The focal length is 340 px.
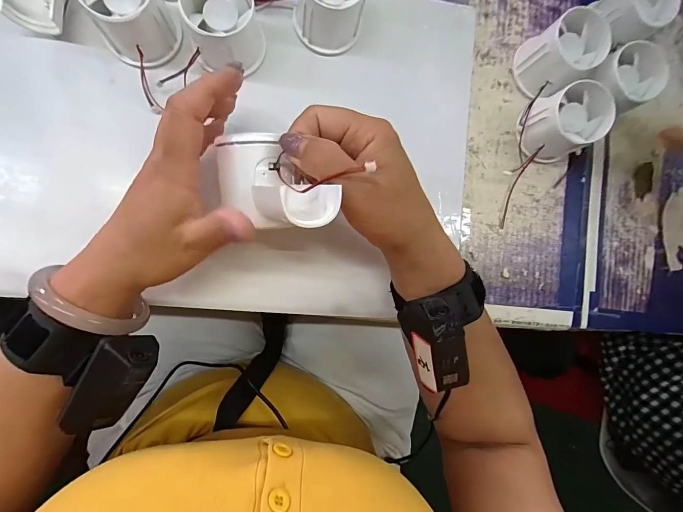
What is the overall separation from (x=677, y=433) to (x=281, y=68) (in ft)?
2.460

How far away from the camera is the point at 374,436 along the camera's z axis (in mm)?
411

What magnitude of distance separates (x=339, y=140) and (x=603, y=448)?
0.790 m

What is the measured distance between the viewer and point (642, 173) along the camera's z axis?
1.109 feet

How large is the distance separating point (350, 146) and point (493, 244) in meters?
0.188

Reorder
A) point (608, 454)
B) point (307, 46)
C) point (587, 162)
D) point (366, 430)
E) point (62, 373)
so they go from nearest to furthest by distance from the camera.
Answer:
point (62, 373), point (307, 46), point (587, 162), point (366, 430), point (608, 454)

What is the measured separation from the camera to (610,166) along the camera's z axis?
0.335m

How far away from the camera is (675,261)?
0.341 metres

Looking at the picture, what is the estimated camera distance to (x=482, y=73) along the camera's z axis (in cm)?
31.3

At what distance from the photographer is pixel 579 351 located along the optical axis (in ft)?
2.421

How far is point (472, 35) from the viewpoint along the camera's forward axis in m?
0.310

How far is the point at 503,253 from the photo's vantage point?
1.037 feet

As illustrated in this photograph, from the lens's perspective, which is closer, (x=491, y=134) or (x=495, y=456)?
(x=495, y=456)

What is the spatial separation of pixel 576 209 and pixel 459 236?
12.3cm

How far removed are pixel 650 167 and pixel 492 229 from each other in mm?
182

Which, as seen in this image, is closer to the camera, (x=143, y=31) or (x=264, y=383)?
(x=143, y=31)

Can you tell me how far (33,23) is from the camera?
25.0cm

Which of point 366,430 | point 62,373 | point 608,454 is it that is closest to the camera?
point 62,373

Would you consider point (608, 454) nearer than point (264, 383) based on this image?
No

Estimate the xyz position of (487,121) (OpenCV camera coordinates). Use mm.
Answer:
(136, -126, 313)

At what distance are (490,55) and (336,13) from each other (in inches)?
6.12

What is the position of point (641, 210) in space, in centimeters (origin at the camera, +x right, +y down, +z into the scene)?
(29.9, -4.5, 33.4)

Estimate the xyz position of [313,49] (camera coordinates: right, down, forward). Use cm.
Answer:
(-2.4, -18.1, 29.3)
